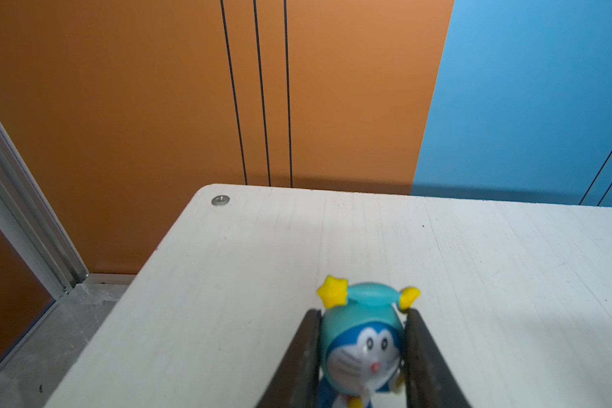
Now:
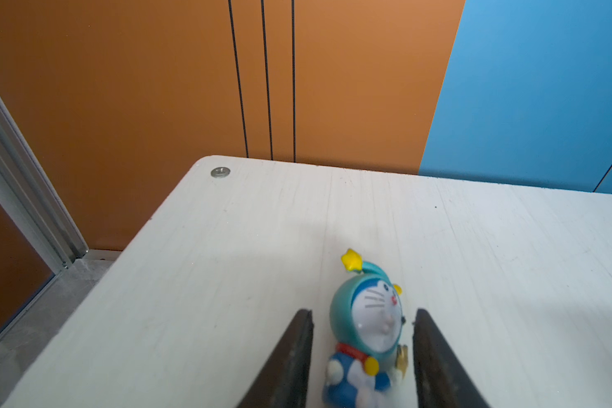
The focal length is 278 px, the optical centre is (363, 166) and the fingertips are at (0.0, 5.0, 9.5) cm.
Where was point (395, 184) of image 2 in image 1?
[385, 205]
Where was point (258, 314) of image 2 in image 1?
[258, 336]
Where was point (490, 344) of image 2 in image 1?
[471, 355]
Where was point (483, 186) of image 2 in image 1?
[469, 203]
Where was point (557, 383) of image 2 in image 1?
[532, 390]
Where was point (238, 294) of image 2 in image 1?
[240, 317]
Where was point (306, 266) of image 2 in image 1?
[301, 287]
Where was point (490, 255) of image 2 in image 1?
[473, 271]
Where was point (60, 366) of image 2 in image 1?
[80, 390]
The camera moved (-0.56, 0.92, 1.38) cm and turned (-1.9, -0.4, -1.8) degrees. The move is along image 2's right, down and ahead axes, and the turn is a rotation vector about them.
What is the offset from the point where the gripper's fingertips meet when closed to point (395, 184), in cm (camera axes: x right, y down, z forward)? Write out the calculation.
In image 1: (385, 205)
Lens distortion: small, but non-square pixels can throw off triangulation
Estimated depth ≈ 20.6 cm
Right of the camera ≈ 2.3 cm
Down from the camera ≈ 1.2 cm
From the fingertips = (right, down, depth) − fingertips = (2.3, 1.2, 20.6) − (0.0, 5.0, 9.5) = (2.3, -3.8, 11.1) cm
Would closing now pinch that exact spot? no
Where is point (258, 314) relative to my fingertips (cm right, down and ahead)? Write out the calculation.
In image 1: (258, 336)
Lens distortion: small
Corrected for the turn = (258, 336) rotated by (1.9, 0.4, 1.8) degrees = (257, 320)
Parallax in y = 320 − 314 = 6 px, too small to triangulate
Estimated depth ≈ 11.9 cm
Right of the camera ≈ -4.5 cm
Down from the camera ≈ 5.9 cm
From the fingertips = (right, down, depth) − fingertips = (-4.5, 5.9, 11.9) − (0.0, 5.0, 9.5) = (-4.5, 0.9, 2.4) cm
Would closing now pinch that exact spot? no
